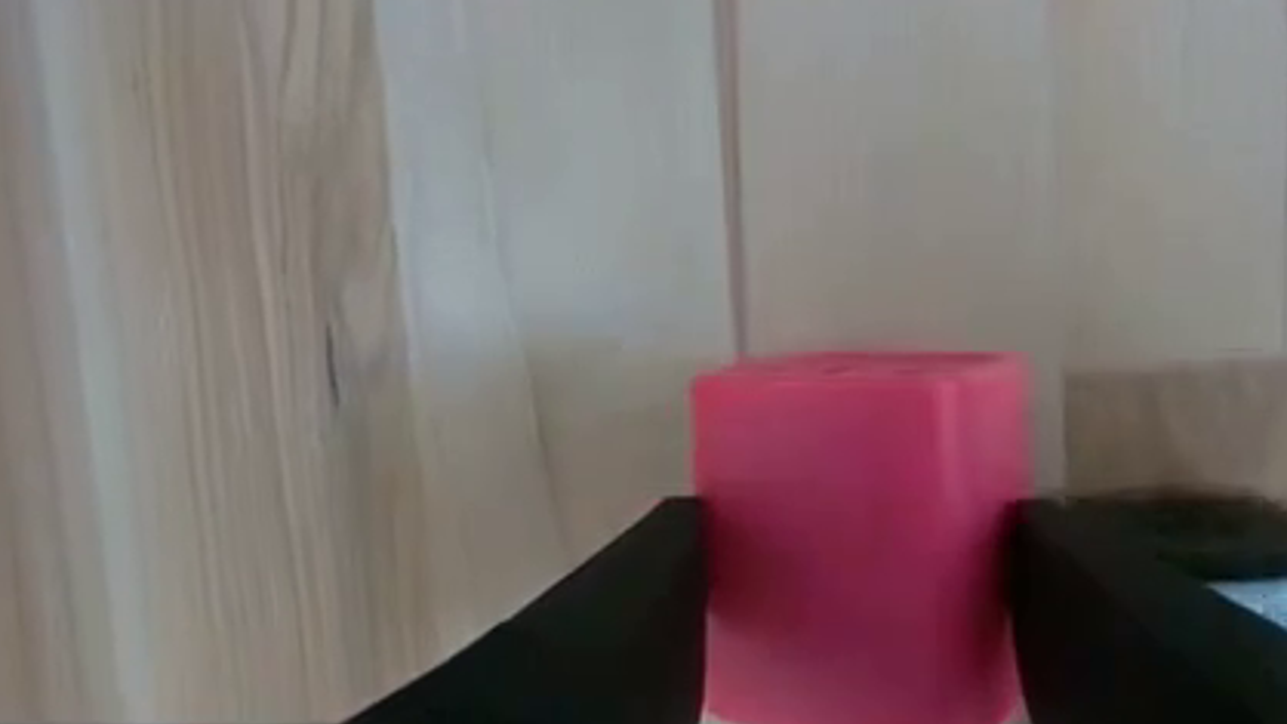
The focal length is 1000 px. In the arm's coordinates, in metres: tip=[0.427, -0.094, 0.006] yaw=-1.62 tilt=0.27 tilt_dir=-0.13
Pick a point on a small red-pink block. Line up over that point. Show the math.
Small red-pink block: pixel (860, 583)
Going straight down, the gripper lands at: (868, 546)
Offset right in the picture ≈ -0.002 m
Offset up in the picture ≈ 0.000 m
Picture right, in the arm's axes = (cos(yaw), sin(yaw)) = (cos(-1.62), sin(-1.62)) = (-0.049, -0.999)
Picture up, in the arm's axes = (-sin(yaw), cos(yaw)) = (0.999, -0.049)
Move = offset right · picture right + offset up · picture up = -0.002 · (-0.049, -0.999) + 0.000 · (0.999, -0.049) = (0.000, 0.002) m
Goal = tip + move = (0.427, -0.094) + (0.000, 0.002) = (0.427, -0.092) m
Length of the move = √(0.000² + 0.002²) = 0.002 m
Lined up already (within 0.02 m)? 0.002 < 0.02, so yes
